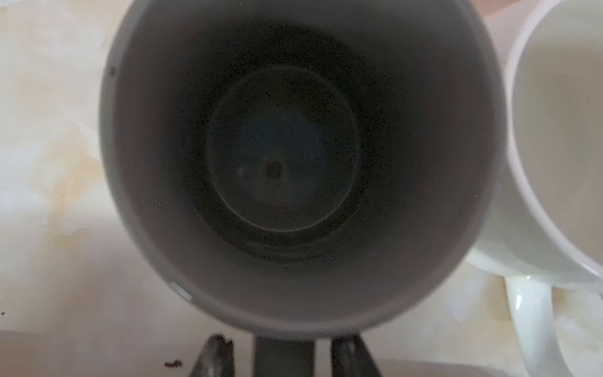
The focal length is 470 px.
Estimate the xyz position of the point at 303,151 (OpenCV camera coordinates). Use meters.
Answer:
(0.000, -0.012, 0.154)

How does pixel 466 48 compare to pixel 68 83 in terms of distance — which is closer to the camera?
pixel 466 48

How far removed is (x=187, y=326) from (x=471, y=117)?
14.7 cm

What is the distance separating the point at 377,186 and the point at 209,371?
74 mm

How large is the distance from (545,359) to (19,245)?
8.20 inches

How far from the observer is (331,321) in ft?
0.304

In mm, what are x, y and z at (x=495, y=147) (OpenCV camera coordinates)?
(38, -8, 94)

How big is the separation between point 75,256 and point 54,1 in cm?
10.4

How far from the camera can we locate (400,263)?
10.5cm

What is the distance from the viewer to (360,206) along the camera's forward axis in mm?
148

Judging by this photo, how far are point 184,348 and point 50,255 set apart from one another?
65 millimetres

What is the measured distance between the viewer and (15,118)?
19.5 centimetres

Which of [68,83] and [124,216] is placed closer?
[124,216]

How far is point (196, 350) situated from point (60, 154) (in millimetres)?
94

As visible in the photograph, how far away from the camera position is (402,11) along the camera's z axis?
10.5 centimetres

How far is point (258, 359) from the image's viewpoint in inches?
4.13

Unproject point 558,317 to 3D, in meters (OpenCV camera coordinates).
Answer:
(0.106, 0.047, 0.215)

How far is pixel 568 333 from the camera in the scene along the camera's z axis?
0.706ft

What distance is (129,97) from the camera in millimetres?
92

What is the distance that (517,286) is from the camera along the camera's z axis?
0.648 feet
